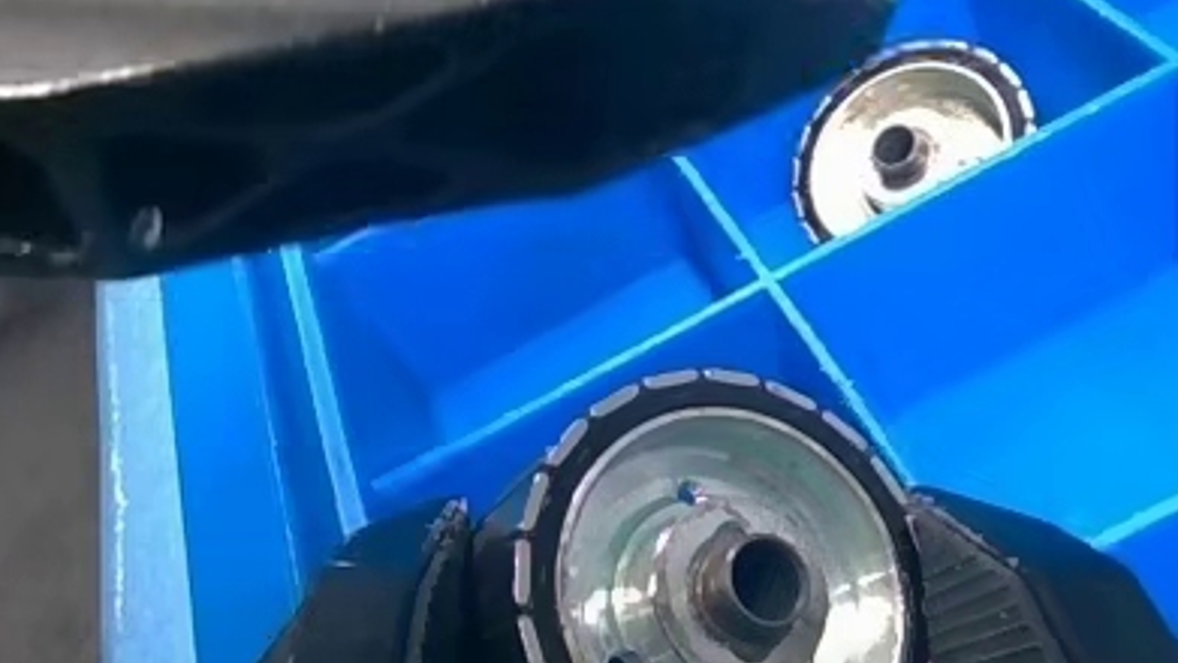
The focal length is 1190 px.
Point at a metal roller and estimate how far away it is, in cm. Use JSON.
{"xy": [697, 577], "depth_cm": 9.2}
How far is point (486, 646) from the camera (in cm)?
9.2
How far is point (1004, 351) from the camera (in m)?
0.174
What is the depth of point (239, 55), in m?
0.063
